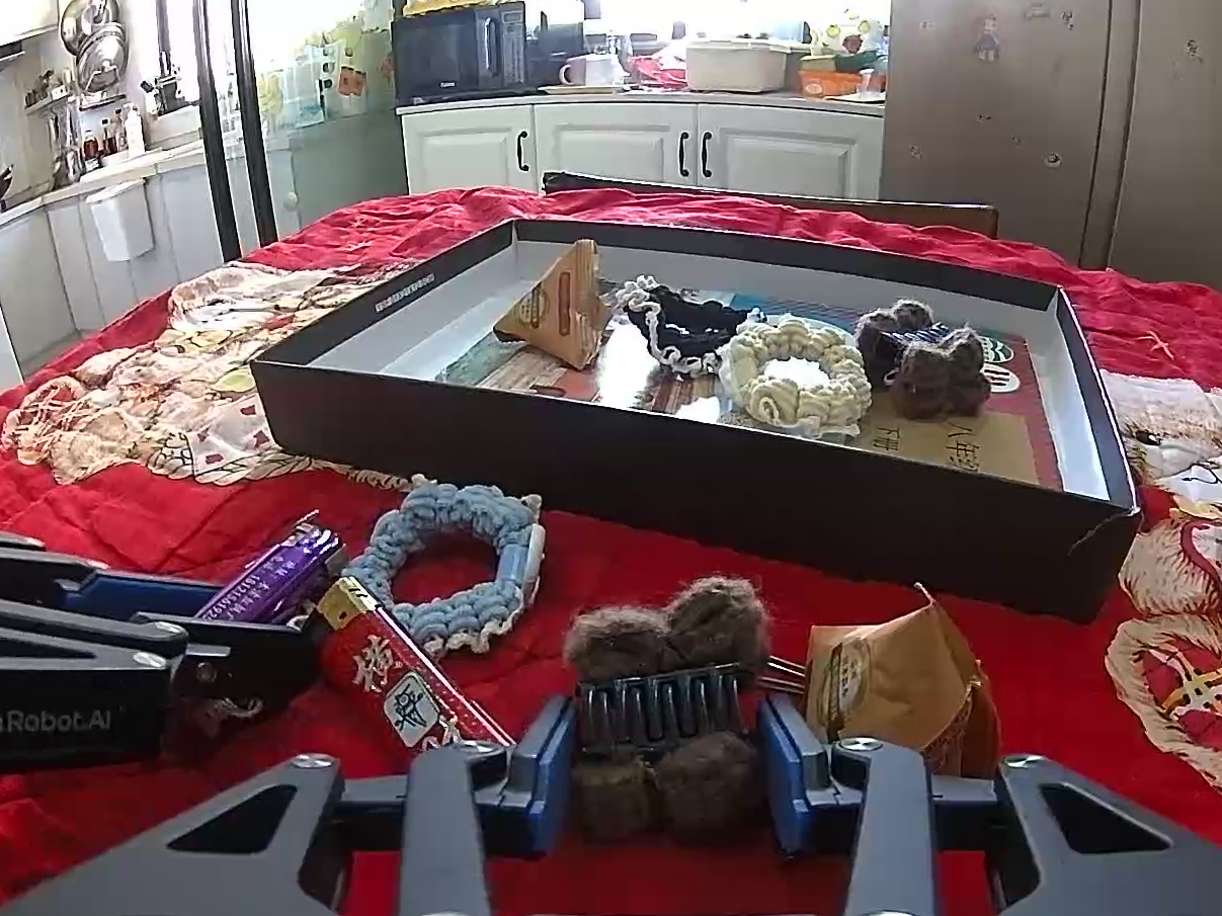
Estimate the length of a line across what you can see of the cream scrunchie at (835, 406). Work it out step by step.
Real size ~ 6.0 cm
Opposite edges: (720, 356), (870, 395)
Apparent size = sqrt((870 - 720)**2 + (395 - 356)**2) = 155 px
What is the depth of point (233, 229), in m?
1.56
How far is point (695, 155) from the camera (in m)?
1.66
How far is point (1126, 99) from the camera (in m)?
0.97
